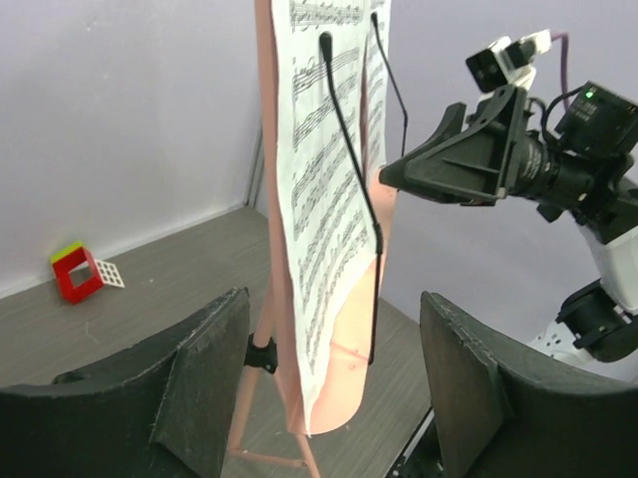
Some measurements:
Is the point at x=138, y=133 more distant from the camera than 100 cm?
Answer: No.
